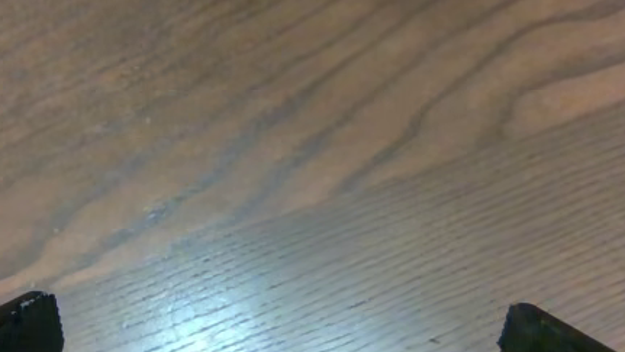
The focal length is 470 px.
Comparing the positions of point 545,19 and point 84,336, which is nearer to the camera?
point 545,19

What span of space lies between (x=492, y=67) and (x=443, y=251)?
84 mm

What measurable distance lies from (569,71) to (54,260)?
249 mm

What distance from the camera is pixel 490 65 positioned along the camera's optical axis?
0.207 meters

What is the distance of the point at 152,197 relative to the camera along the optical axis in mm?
213

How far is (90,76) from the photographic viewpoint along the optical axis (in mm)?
203

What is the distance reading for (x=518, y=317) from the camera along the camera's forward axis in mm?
93

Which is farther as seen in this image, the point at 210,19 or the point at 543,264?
the point at 543,264

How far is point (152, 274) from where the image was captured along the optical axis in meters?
0.220

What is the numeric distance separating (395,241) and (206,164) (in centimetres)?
9.3

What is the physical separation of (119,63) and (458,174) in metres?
0.159

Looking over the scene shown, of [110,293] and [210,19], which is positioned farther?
[110,293]

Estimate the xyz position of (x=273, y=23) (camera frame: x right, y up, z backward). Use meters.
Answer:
(-0.017, 0.066, -0.202)

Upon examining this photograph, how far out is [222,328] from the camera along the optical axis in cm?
22.5

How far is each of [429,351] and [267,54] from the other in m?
0.158

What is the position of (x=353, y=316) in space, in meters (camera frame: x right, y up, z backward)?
(0.019, -0.066, -0.226)

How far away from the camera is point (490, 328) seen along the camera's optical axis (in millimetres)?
228

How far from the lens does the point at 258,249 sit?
21.9 cm

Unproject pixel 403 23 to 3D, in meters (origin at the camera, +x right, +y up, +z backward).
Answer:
(0.039, 0.065, -0.203)

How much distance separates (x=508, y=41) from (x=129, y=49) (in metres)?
0.164

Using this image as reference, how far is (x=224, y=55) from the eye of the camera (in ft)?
0.667
